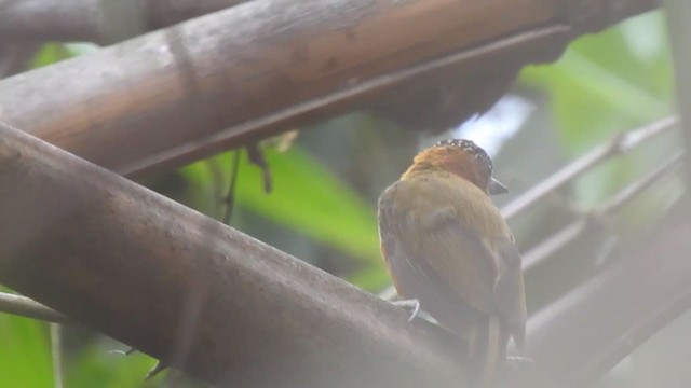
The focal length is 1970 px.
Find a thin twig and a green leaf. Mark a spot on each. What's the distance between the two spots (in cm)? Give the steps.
Thin twig: pixel (586, 164), depth ≈ 69.3 cm
Green leaf: pixel (303, 203), depth ≈ 75.1 cm
Offset in the image plane ≈ 10.2 cm
Depth offset = 75.1 − 69.3 = 5.8 cm
Distance = √(offset in the image plane² + depth offset²) = √(10.2² + 5.8²) = 11.7 cm
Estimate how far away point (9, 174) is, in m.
0.469
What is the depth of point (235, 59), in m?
0.630
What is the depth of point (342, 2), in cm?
64.5
